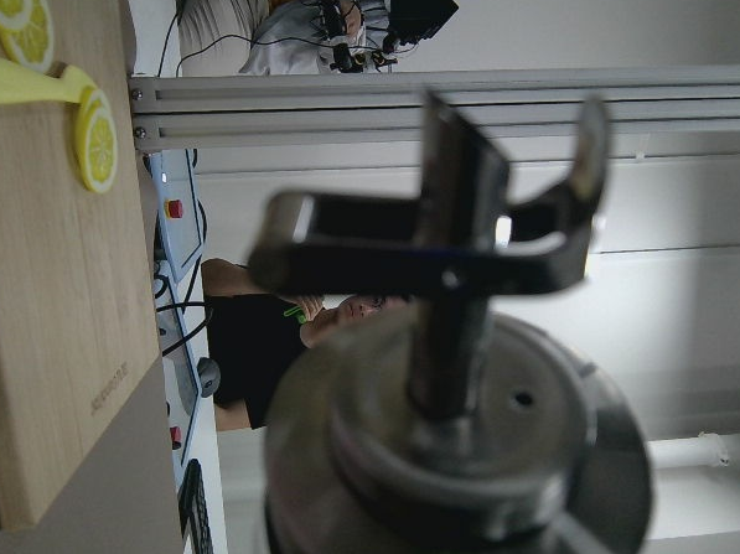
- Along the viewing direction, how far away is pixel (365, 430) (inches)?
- 5.7 inches
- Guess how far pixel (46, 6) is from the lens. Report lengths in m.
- 0.321 meters
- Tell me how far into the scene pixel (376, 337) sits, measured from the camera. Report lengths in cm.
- 17.1 centimeters
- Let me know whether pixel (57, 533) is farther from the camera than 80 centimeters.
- nope
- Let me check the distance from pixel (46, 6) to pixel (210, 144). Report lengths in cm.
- 21.3 centimeters
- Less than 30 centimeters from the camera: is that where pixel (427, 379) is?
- yep
